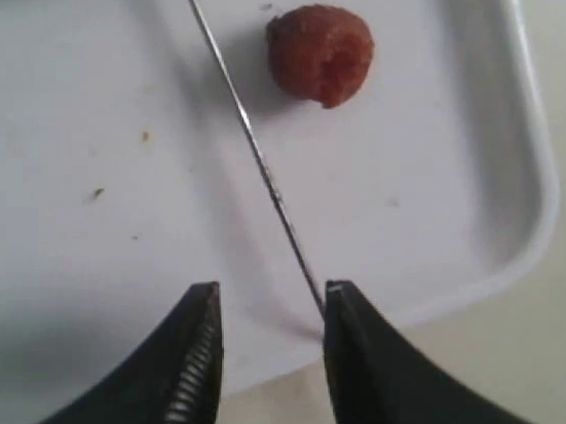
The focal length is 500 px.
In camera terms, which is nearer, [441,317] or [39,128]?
[39,128]

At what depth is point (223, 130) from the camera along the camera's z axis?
0.467ft

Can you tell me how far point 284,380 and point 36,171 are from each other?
9.9 centimetres

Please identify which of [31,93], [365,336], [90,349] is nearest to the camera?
[365,336]

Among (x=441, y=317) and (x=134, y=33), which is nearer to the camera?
(x=134, y=33)

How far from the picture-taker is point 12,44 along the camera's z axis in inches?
5.01

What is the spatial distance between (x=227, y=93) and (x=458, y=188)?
0.254ft

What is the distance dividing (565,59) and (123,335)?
158 mm

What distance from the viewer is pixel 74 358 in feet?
0.499

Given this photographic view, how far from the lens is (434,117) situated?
0.153 m

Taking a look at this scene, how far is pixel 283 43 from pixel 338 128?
3.4 centimetres

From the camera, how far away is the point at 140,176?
0.141 metres

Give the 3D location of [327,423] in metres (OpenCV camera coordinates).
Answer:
(0.015, 0.070, 0.175)

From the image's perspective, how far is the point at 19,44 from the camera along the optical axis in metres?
0.128

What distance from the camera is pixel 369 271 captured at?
0.162 meters

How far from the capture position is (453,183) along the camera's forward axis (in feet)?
0.523

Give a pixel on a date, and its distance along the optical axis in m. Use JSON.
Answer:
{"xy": [319, 50], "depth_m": 0.121}

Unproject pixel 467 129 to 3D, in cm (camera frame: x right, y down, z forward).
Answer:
(5.6, -2.5, 15.6)
